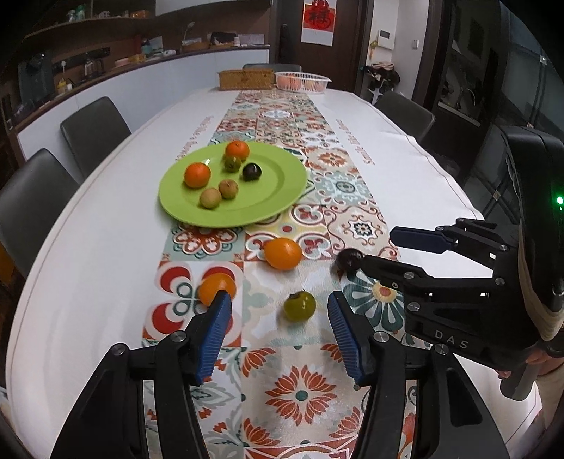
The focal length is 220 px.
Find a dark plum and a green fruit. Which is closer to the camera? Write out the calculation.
Dark plum: pixel (347, 260), depth ≈ 21.2 cm
Green fruit: pixel (300, 306), depth ≈ 17.5 cm
Compare the depths: 17.5 < 21.2
Answer: green fruit
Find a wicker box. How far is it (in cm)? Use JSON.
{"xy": [246, 78], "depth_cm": 77.7}
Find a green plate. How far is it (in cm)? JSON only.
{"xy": [275, 198], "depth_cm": 27.6}
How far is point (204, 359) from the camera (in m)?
0.068
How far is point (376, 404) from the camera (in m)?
0.044
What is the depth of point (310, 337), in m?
0.179
